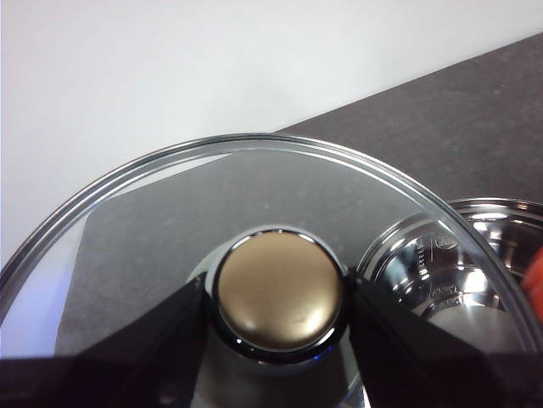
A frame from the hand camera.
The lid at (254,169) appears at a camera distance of 76.7 centimeters.
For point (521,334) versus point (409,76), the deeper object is point (409,76).
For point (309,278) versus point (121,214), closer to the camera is point (309,278).
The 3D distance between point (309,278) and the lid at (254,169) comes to 66.7 centimeters.
